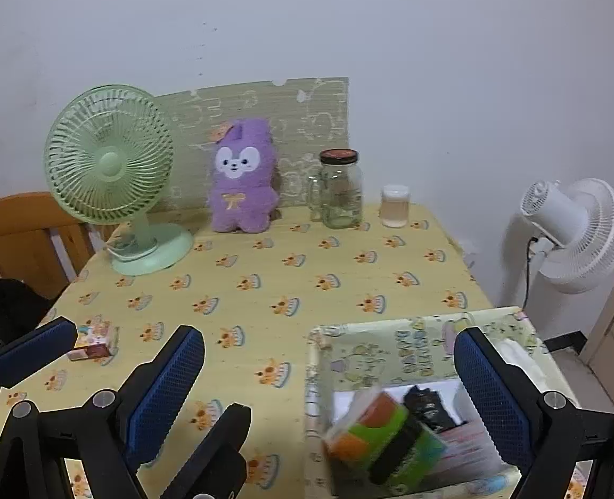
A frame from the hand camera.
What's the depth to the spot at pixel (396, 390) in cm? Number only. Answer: 29.5
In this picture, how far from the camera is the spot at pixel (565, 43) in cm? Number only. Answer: 50.7
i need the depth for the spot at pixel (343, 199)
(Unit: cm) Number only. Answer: 61.4
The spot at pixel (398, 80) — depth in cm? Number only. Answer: 60.4
